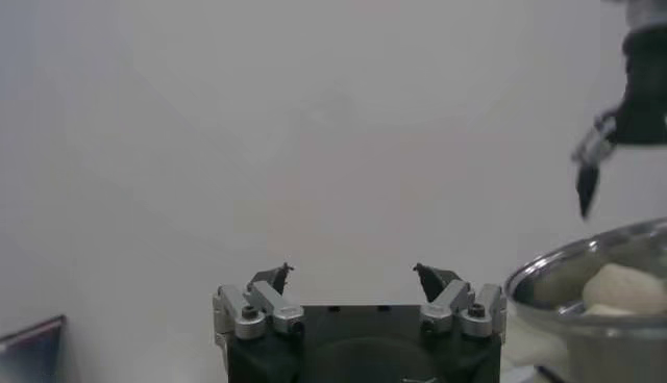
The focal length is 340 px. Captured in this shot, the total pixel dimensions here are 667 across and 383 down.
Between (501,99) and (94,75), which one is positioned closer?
(501,99)

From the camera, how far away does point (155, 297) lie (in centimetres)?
71.6

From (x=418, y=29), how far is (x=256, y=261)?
569 millimetres

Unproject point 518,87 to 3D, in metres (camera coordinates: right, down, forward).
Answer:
(0.360, -0.213, 0.665)

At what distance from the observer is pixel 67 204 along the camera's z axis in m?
0.740

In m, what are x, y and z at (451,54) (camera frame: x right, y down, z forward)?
(0.234, -0.282, 0.678)

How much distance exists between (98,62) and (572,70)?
978mm

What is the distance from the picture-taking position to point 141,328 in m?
0.717

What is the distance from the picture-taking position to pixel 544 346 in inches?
11.51

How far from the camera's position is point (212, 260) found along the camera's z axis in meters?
0.706

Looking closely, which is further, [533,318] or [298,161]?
[298,161]

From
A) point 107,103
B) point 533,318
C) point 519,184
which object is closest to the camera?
point 533,318

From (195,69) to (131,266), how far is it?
0.439 m

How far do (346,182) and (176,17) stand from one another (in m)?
0.506

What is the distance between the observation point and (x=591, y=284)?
406mm

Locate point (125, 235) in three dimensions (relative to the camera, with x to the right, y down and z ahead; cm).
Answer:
(-44.2, 8.2, 72.6)

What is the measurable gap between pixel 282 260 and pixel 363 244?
164mm

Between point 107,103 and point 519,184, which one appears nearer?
point 519,184

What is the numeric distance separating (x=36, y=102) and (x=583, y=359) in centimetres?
103.5

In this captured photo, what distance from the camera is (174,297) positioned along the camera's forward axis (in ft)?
2.334

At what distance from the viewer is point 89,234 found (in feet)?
2.407

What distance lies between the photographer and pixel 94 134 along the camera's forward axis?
2.421 ft

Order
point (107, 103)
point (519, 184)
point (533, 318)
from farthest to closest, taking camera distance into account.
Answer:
point (107, 103) → point (519, 184) → point (533, 318)
